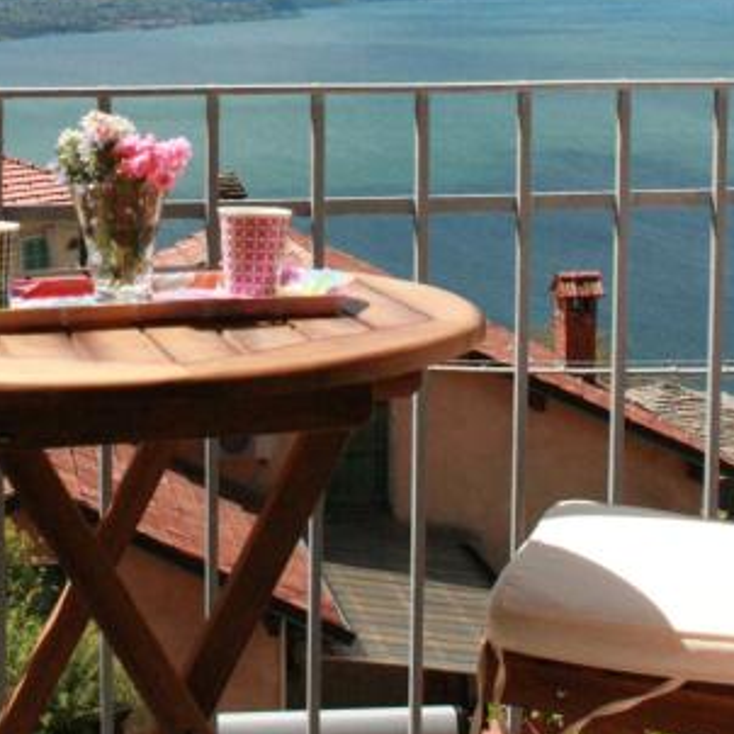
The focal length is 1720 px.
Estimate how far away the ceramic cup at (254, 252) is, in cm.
203.5
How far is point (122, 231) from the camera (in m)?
2.025
